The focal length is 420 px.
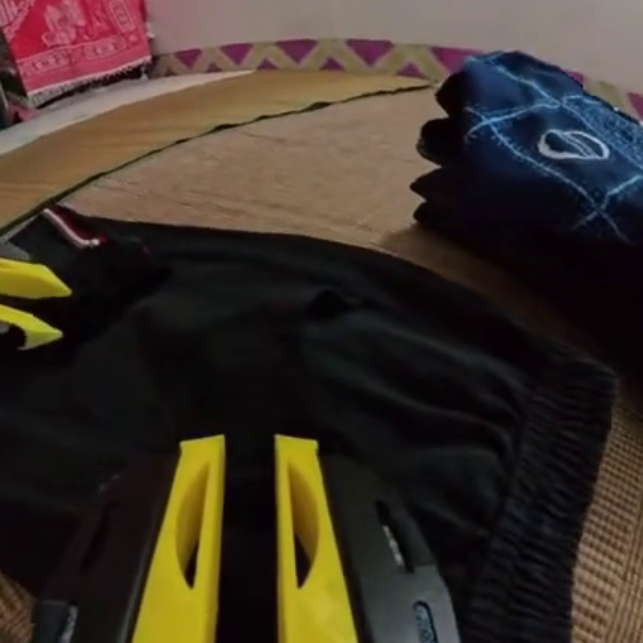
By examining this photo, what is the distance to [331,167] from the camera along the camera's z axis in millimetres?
644

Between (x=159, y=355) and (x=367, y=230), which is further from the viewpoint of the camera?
(x=367, y=230)

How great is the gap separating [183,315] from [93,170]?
61.4 centimetres

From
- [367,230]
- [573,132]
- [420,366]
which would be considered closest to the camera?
[420,366]

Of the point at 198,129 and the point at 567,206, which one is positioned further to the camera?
the point at 198,129

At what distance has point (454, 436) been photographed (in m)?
0.20

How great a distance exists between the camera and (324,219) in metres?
0.49

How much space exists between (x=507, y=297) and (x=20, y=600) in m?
0.42

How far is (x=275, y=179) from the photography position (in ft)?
1.98

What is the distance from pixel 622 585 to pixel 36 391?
1.275 ft

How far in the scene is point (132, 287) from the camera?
344mm

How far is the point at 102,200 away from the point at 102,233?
172 millimetres

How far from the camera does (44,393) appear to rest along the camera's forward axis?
251 mm

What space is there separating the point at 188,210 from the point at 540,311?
41.2cm

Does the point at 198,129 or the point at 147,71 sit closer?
the point at 198,129

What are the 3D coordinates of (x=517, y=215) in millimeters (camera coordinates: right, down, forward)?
(140, -81, 296)

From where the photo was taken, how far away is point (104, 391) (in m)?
0.25

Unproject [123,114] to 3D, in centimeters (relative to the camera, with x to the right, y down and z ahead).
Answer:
(-60.4, -71.6, 125.8)

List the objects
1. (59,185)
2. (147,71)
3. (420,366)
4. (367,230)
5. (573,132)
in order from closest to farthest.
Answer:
(420,366)
(573,132)
(367,230)
(59,185)
(147,71)

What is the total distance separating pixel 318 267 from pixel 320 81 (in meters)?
1.44

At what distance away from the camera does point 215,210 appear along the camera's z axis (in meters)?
0.52

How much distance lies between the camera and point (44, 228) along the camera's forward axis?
490mm

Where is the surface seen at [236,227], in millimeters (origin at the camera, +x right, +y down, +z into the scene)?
(-93, -109, 478)
